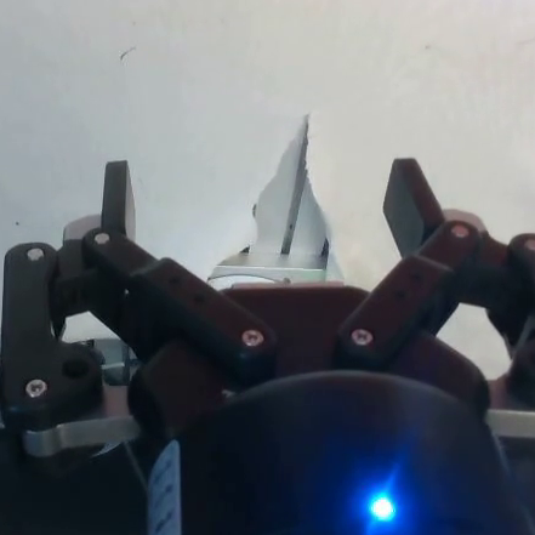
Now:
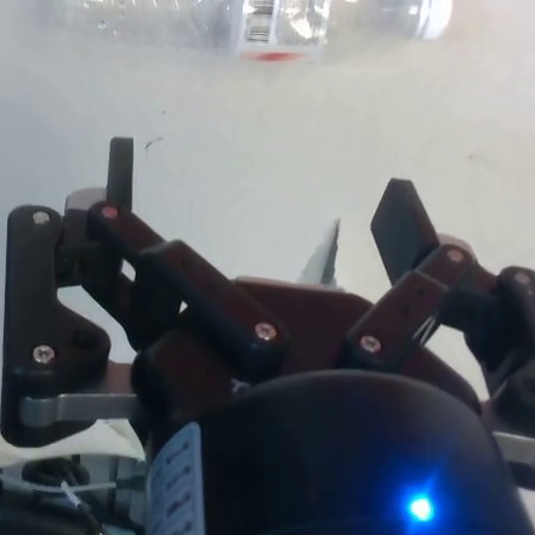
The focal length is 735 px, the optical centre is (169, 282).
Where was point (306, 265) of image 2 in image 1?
[280, 160]
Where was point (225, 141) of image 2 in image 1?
[194, 48]
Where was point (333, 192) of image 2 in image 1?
[299, 90]
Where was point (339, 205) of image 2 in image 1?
[306, 102]
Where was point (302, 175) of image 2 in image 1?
[269, 76]
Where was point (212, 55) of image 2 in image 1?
out of view
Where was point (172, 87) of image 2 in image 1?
[140, 0]
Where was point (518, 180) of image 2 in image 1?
[473, 69]
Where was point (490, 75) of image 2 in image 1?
out of view
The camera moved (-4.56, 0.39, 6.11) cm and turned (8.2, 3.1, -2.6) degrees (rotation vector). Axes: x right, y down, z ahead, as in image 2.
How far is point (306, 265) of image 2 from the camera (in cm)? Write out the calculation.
Same point in image 1: (280, 160)
Lens distortion: small
Without the rotation = (280, 160) rotated by (-8.2, -3.1, 2.6) degrees = (241, 271)
Parallax in x = 241 − 306 = -65 px
Pixels from centre = 241 − 169 = 72 px
Depth = (focal length × move right − pixels from centre × move ahead) / parallax = (735 × (-4.56) − 72 × 6.11) / (-65) = (-3351.6 − 439.92) / (-65) = -3791.52 / (-65) = 58.3 cm
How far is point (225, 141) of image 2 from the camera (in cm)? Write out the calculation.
Same point in image 1: (194, 48)
Lens distortion: small
Without the rotation = (194, 48) rotated by (-8.2, -3.1, 2.6) degrees = (162, 160)
Parallax in x = 162 − 225 = -63 px
Pixels from centre = 162 − 169 = -7 px
Depth = (focal length × move right − pixels from centre × move ahead) / parallax = (735 × (-4.56) − (-7) × 6.11) / (-63) = (-3351.6 − (-42.77)) / (-63) = -3308.83 / (-63) = 52.5 cm
